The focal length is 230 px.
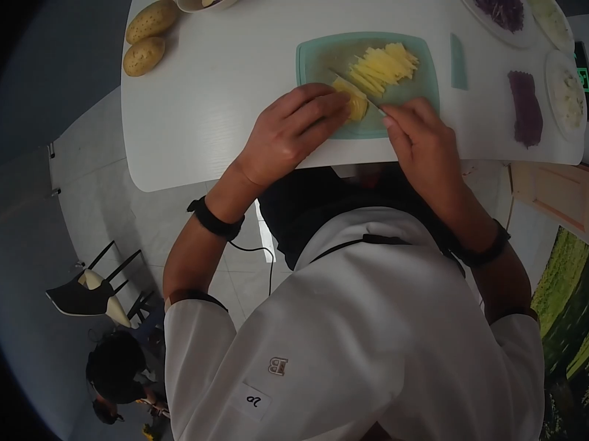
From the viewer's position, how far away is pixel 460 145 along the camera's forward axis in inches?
9.60

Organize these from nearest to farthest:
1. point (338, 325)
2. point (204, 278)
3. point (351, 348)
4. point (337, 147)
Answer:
1. point (351, 348)
2. point (338, 325)
3. point (337, 147)
4. point (204, 278)

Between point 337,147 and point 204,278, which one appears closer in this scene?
point 337,147

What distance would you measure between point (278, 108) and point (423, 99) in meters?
0.166

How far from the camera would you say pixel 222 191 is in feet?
0.906

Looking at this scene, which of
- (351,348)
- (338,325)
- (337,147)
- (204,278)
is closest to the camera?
(351,348)

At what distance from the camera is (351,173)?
3.495 feet

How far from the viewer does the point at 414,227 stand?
33.0 centimetres

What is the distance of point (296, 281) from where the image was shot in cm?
31.2

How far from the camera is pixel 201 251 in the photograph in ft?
0.960

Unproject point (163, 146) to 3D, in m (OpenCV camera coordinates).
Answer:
(-1.017, -0.543, 1.458)

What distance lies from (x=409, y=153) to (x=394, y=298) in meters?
0.155

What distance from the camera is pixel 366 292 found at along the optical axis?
22.5 cm

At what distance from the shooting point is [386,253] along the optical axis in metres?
0.254

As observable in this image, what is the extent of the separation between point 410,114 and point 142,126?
1782 mm

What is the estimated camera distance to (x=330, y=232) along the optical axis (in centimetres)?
37.4

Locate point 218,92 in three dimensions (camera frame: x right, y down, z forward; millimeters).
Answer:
(-805, -1263, 1935)

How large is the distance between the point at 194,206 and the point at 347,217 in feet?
0.802

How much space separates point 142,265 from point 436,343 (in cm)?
181.1

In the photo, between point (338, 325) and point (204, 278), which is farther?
point (204, 278)

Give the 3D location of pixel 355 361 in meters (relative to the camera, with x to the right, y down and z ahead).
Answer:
(0.048, 0.121, 0.160)

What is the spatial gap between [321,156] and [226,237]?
170mm
